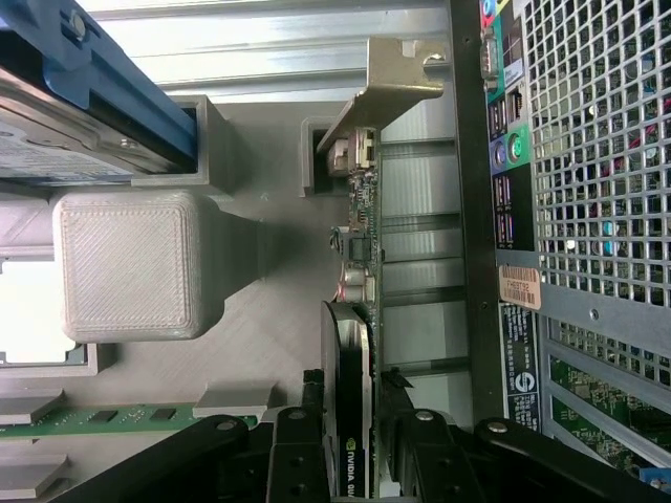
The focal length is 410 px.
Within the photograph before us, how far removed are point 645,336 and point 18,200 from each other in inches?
10.42

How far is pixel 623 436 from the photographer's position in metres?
0.145

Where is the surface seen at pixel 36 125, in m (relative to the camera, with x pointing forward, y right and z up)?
(0.105, -0.077, 0.034)

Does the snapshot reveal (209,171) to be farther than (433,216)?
No

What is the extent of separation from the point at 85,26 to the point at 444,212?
0.176 meters

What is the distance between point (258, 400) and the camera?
202 millimetres

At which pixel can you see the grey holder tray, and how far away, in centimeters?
[262, 346], 21.9 centimeters

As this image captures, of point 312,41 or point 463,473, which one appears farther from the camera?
point 312,41

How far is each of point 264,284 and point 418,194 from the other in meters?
0.095

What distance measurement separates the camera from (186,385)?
8.56 inches

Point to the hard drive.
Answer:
(62,115)

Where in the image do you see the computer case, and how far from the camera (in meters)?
(597, 156), 0.129 meters

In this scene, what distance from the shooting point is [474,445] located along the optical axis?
96 mm

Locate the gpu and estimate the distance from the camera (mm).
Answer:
(346, 325), 144 mm

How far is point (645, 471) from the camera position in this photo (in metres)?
0.112

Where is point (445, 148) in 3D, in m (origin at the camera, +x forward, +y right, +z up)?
(0.220, 0.059, 0.058)

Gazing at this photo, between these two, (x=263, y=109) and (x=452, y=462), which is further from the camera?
(x=263, y=109)

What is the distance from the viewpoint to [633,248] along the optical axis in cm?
11.6

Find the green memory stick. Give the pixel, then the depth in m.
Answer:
(105, 418), 0.201 m

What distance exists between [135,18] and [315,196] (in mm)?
135

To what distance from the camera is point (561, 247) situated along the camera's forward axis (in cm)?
15.2

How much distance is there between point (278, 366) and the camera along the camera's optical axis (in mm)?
219
